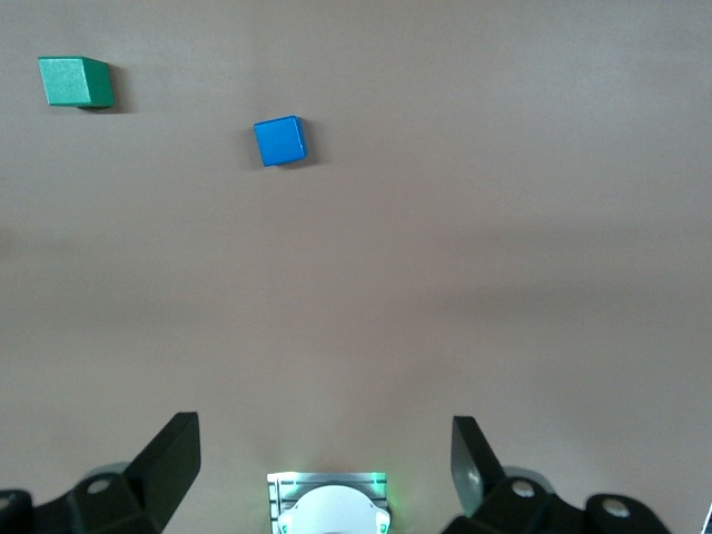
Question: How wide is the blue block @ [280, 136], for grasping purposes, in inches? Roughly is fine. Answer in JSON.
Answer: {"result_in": 2}

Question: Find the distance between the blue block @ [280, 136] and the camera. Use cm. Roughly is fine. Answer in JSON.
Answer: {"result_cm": 49}

